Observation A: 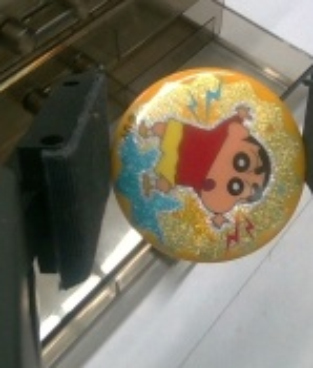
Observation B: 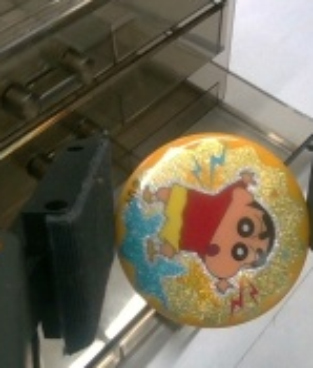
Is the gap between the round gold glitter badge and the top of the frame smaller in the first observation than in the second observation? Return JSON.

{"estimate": "yes"}

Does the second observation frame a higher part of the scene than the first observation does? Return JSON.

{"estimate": "yes"}

